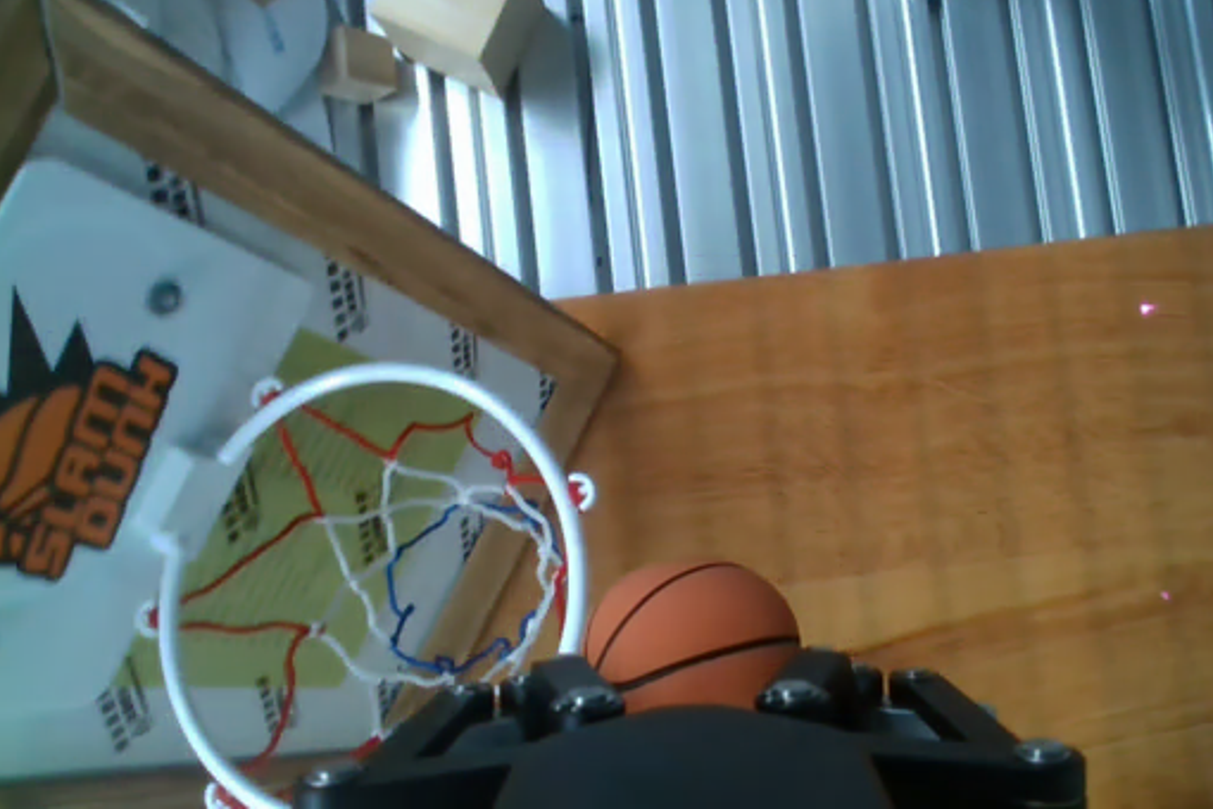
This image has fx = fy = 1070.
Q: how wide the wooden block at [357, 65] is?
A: roughly 39 millimetres
